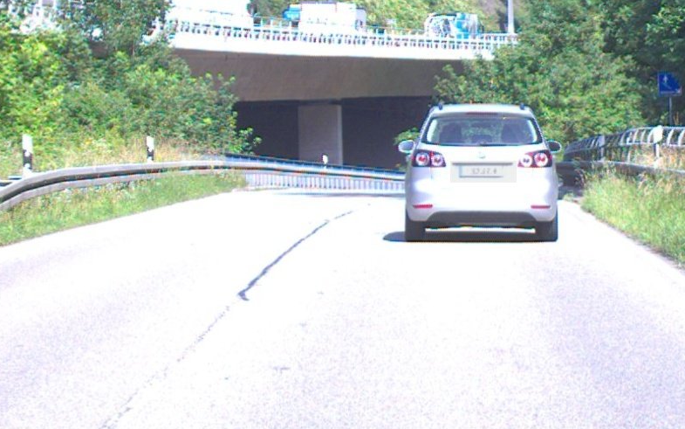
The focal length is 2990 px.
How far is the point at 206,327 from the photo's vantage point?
2009 cm

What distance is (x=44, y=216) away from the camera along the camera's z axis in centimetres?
3822

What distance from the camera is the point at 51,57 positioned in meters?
68.8

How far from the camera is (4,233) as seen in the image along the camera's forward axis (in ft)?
106

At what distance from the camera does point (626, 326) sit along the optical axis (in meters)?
20.1
